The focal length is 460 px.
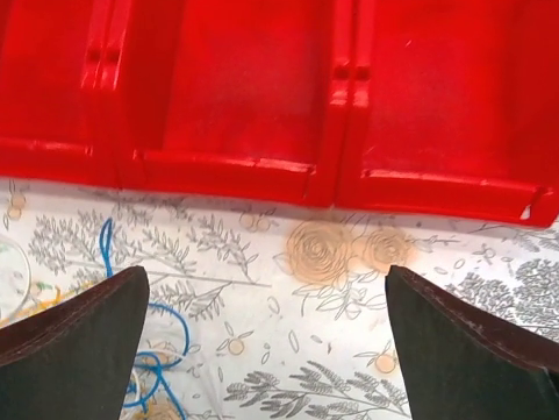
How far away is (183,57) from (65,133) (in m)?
0.091

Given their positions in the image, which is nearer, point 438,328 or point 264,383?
point 438,328

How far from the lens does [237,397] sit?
0.267m

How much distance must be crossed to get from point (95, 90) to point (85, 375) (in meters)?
0.159

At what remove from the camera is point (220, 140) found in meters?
0.292

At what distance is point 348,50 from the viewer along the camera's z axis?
0.220 metres

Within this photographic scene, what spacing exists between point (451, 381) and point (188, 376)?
205 mm

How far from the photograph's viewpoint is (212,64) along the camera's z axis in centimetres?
30.2

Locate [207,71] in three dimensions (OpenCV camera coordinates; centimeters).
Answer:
(-4.7, -9.1, 30.1)

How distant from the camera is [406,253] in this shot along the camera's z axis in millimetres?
280

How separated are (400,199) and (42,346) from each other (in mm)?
206

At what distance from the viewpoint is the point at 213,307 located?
0.276 m

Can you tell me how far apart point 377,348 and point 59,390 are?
0.704ft

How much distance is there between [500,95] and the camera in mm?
294

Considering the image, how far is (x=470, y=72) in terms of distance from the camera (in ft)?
0.975

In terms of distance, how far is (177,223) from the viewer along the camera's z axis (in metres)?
0.286

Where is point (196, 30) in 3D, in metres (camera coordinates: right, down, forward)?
(-0.055, -0.120, 0.306)

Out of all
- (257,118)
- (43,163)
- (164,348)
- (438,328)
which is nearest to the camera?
(438,328)

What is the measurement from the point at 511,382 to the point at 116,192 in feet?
0.864

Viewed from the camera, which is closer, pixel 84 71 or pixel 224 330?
pixel 84 71

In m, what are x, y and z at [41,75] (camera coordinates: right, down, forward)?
(-0.160, -0.090, 0.303)

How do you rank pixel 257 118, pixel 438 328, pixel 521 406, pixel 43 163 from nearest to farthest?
1. pixel 521 406
2. pixel 438 328
3. pixel 43 163
4. pixel 257 118

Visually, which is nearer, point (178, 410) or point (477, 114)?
point (178, 410)
